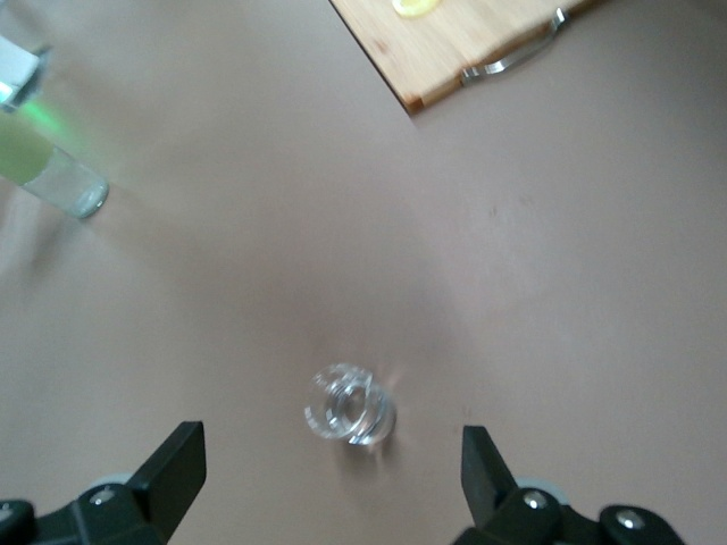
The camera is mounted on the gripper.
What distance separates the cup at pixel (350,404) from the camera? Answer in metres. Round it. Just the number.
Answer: 0.35
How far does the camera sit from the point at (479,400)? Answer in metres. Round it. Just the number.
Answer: 0.31
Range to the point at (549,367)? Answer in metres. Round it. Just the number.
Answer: 0.30
